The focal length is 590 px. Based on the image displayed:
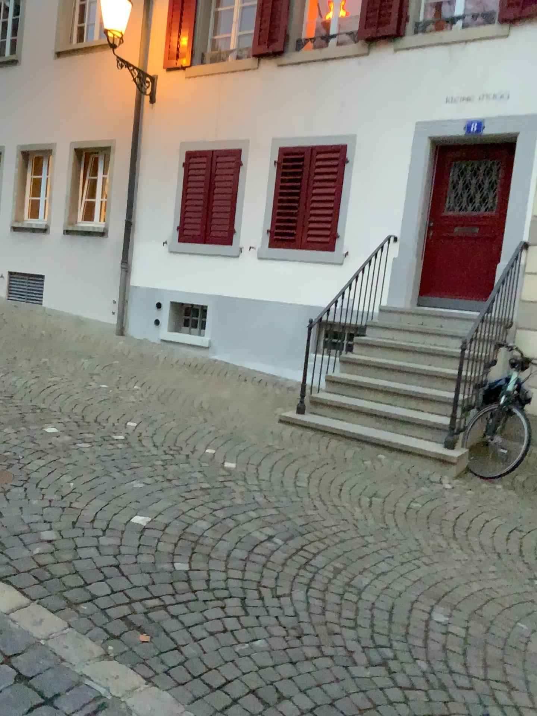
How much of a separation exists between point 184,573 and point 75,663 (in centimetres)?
77

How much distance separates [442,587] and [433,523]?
0.87 m

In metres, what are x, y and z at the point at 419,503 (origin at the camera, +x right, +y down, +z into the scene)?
(1.08, 1.09, 4.22)

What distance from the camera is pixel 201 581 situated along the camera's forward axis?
2.71 meters

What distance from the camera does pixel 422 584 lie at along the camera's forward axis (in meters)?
3.04

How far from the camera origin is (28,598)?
2346 millimetres

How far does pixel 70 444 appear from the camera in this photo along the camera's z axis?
4203mm

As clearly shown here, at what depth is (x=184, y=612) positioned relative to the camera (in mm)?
2461

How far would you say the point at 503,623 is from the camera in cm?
280

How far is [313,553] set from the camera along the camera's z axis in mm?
3166

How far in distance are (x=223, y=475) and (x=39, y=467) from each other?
3.97ft

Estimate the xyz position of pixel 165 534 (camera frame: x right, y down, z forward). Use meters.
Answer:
(-0.54, 0.96, 3.11)

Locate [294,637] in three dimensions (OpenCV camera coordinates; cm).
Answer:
(11, 117, 242)

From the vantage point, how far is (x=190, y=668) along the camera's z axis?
2.14 m

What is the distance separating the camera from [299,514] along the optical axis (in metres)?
3.66
